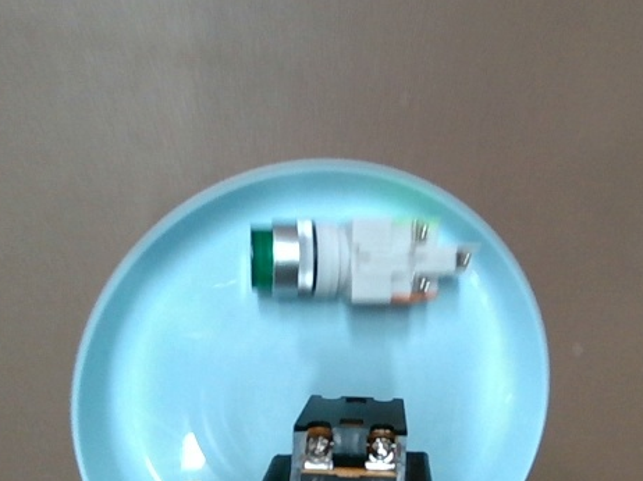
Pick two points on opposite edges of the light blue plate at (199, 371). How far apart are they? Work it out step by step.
Real size ≈ 18.1 cm
Edges: (76, 364), (543, 334)
Size in the image = √((543 - 76)² + (364 - 334)²) = 468 px
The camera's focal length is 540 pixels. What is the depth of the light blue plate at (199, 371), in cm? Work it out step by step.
Depth = focal length · real size / size in the image = 540 · 18.1 / 468 = 20.9 cm
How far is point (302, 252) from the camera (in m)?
0.190
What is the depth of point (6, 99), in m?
0.189
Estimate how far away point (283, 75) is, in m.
0.212
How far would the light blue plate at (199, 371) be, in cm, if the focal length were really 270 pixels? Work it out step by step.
Depth = focal length · real size / size in the image = 270 · 18.1 / 468 = 10.4 cm
